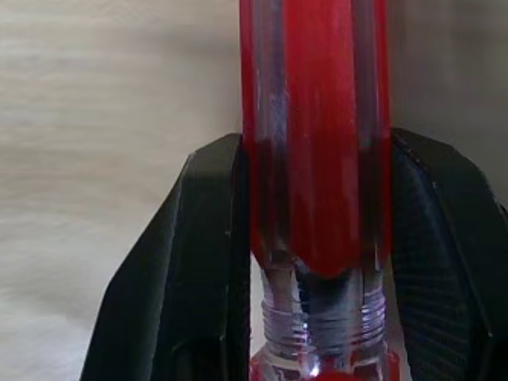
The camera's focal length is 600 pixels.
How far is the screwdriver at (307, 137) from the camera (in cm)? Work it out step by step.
Actual size ≈ 2.2 cm
Endpoints: (243, 140), (389, 135)
Size in pixels = √((389 - 243)² + (140 - 135)²) = 146 px
Depth = focal length × actual size / size in pixels = 600 × 2.2 / 146 = 9.0 cm
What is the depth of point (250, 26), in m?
0.089
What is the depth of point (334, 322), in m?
0.088
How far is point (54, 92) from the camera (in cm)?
10.9
